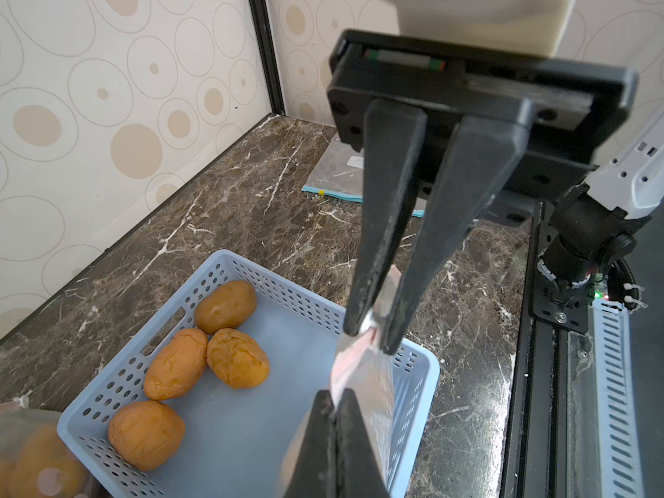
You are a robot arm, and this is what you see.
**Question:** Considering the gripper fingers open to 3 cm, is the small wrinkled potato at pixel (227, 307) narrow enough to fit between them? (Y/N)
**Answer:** N

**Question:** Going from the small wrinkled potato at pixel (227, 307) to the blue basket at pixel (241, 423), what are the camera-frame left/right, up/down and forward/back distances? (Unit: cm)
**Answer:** 3.4 cm to the right; 12.7 cm down; 4.4 cm back

